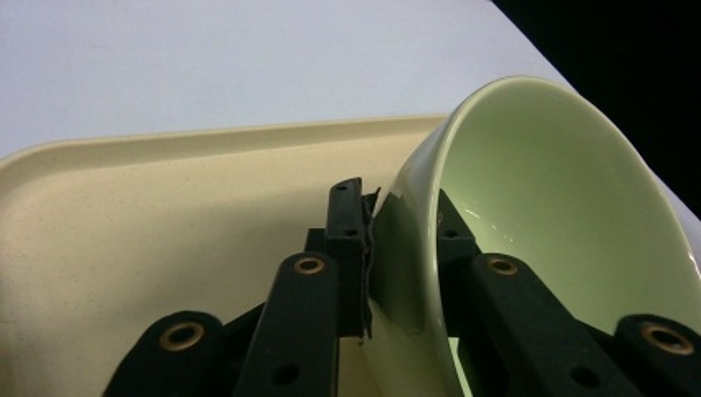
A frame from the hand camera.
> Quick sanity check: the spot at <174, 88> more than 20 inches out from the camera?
No
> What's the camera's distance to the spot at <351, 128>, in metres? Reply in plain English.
The range from the camera to the spot at <351, 128> is 0.226 metres.
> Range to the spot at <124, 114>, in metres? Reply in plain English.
In camera coordinates, the spot at <124, 114> has a depth of 0.176 metres.
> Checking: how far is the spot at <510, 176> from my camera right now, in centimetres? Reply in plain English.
The z-distance from the camera to the spot at <510, 176> is 17.7 centimetres.
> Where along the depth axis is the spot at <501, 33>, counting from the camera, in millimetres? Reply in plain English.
The estimated depth of the spot at <501, 33> from the camera is 488 millimetres.
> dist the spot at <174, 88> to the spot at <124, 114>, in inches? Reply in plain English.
Measured in 3D, the distance from the spot at <174, 88> to the spot at <124, 114> is 1.3 inches.
